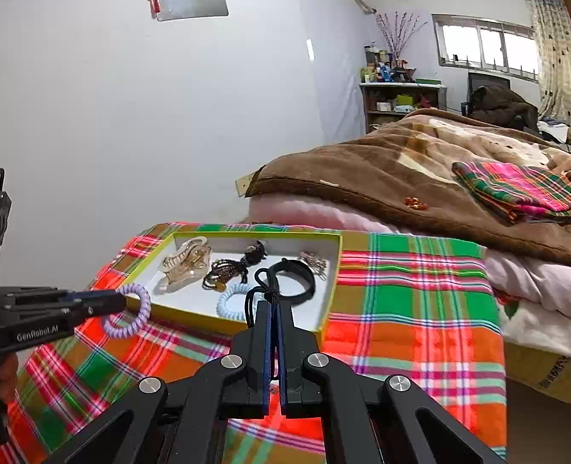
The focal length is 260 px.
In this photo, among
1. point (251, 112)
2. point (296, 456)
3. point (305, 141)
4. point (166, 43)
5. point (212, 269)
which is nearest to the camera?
point (296, 456)

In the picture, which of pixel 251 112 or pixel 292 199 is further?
pixel 251 112

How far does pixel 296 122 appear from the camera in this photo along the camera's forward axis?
59.33 inches

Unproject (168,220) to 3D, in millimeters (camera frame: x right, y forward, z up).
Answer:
(-508, 1060, 52)

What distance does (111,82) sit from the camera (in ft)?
2.307

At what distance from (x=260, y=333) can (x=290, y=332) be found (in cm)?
1.2

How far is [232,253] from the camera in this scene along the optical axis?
389mm

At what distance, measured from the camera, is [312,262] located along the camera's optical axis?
1.095 ft

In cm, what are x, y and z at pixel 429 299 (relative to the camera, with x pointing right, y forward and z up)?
(16.0, 25.1, -7.2)

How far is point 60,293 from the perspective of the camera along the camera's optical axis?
0.161 m

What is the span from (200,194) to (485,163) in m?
1.133

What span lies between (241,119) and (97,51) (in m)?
0.779

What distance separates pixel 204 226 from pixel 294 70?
1358mm

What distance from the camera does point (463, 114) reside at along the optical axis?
160.3cm

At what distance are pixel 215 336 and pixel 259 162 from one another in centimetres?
121.3

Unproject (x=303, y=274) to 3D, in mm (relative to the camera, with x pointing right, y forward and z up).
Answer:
(22, 309, -50)

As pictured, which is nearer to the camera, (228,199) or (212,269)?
(212,269)

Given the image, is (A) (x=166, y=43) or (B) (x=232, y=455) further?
(A) (x=166, y=43)

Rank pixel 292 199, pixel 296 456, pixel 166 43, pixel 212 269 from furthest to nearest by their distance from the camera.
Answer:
1. pixel 166 43
2. pixel 292 199
3. pixel 212 269
4. pixel 296 456

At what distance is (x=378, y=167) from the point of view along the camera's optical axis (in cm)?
58.9

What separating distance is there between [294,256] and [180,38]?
1.108 meters

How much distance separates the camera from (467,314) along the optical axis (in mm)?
218

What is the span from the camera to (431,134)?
2.796 feet
